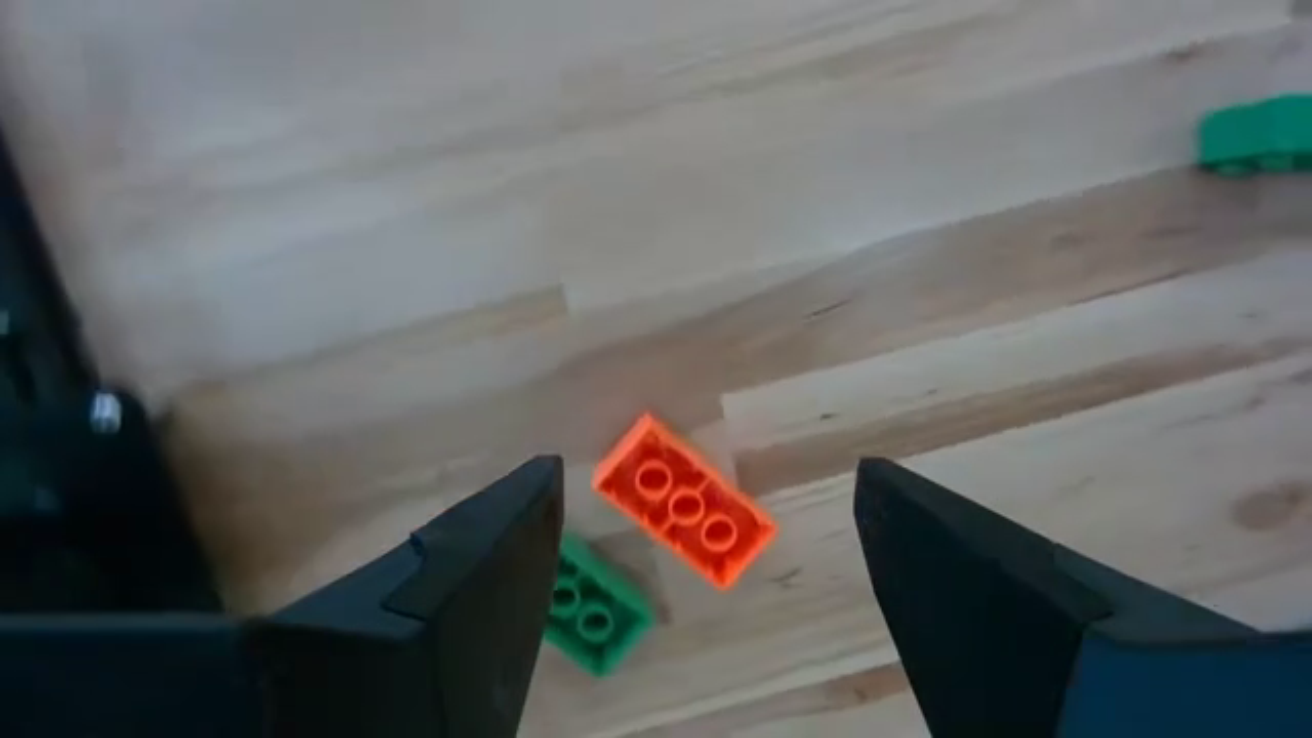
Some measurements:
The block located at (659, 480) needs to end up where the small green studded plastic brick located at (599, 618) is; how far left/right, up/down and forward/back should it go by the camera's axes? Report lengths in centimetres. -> left: 2, down: 6, forward: 1
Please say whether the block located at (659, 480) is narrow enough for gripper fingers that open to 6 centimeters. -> yes
